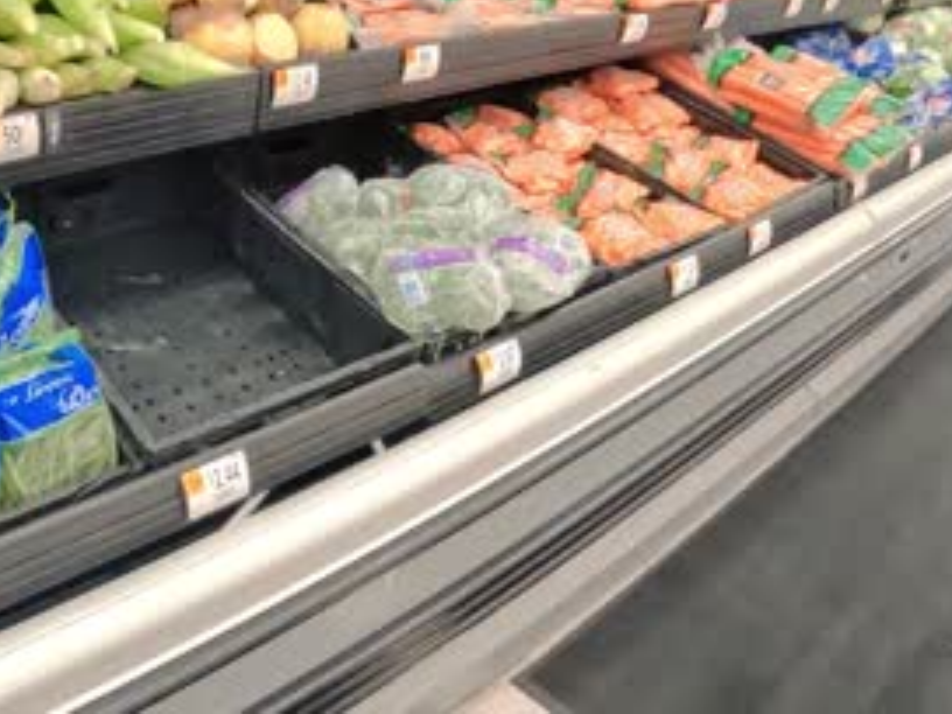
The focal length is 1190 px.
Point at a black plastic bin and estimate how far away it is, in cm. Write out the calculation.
Pixel: (201, 302)
Edge pixels: (29, 204), (351, 386)
Size in the image = √((351 − 29)² + (386 − 204)²) = 370 px
Actual size ≈ 48.1 cm
Distance from the camera = focal length × actual size ÷ size in the image = 1190 × 48.1 ÷ 370 = 154.7 cm
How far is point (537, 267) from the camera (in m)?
1.477
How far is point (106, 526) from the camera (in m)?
1.108
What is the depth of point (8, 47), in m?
1.205
